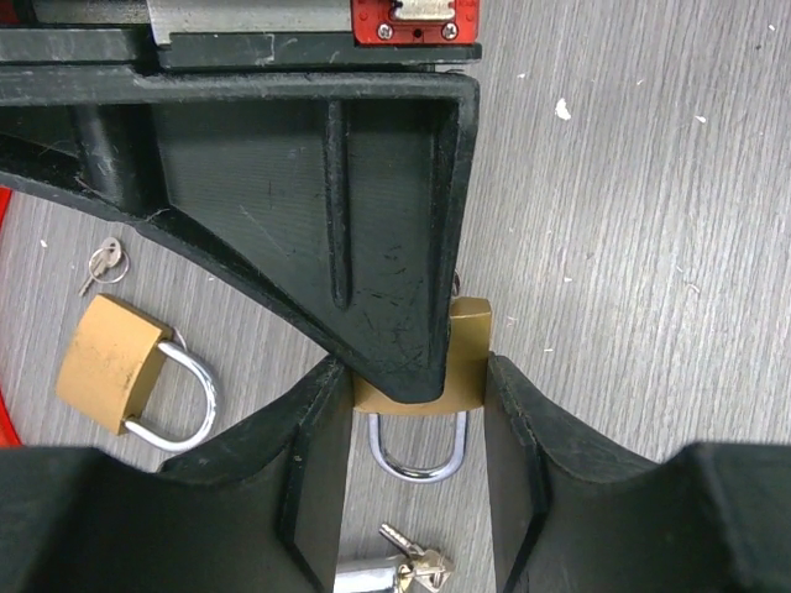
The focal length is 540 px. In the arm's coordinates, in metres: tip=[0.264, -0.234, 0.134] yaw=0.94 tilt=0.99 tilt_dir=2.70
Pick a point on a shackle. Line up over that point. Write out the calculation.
Shackle: at (418, 454)
Going straight down, the gripper lands at: (413, 363)
Gap right in the image ~ -0.034 m
Gap up in the image ~ -0.050 m
Image right, in the arm's axes = (cos(yaw), sin(yaw)) = (cos(0.94), sin(0.94)) = (0.590, 0.808)
Image up, in the arm's axes = (-sin(yaw), cos(yaw)) = (-0.808, 0.590)
Move = gap right * image right + gap up * image up = -0.034 * (0.590, 0.808) + (-0.050) * (-0.808, 0.590) = (0.020, -0.057) m
Goal = tip + move = (0.264, -0.234) + (0.020, -0.057) = (0.284, -0.291) m
Distance to move = sqrt(0.020**2 + (-0.057)**2) = 0.060 m
Lined up before moving (within 0.02 m)? 0.060 >= 0.02, so no
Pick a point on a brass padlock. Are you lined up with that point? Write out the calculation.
Brass padlock: at (471, 353)
Going straight down, the gripper lands at: (413, 363)
Gap right in the image ~ 0.018 m
Gap up in the image ~ 0.003 m
Image right, in the arm's axes = (cos(yaw), sin(yaw)) = (cos(0.94), sin(0.94)) = (0.590, 0.808)
Image up, in the arm's axes = (-sin(yaw), cos(yaw)) = (-0.808, 0.590)
Move = gap right * image right + gap up * image up = 0.018 * (0.590, 0.808) + 0.003 * (-0.808, 0.590) = (0.008, 0.016) m
Goal = tip + move = (0.264, -0.234) + (0.008, 0.016) = (0.272, -0.218) m
Distance to move = sqrt(0.008**2 + 0.016**2) = 0.018 m
Lined up (within 0.02 m)? 0.018 < 0.02, so yes
